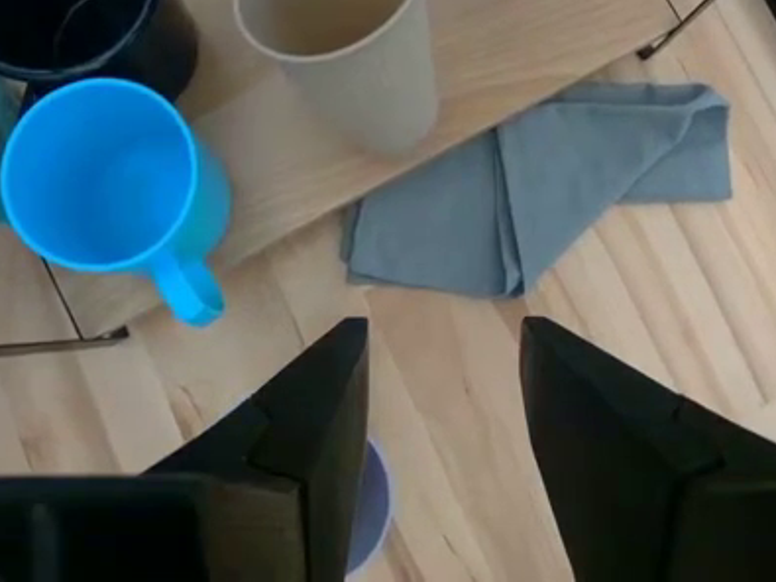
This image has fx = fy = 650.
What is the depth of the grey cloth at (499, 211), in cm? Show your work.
True span ≈ 26.7 cm
Edges: (352, 280), (728, 105)
Span in the image = sqrt((728 - 352)^2 + (280 - 105)^2) = 415 px
Distance = focal length * true span / span in the image = 650 * 26.7 / 415 = 41.8 cm
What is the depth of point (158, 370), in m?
0.40
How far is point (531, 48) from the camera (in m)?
0.39
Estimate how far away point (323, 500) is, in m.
0.07
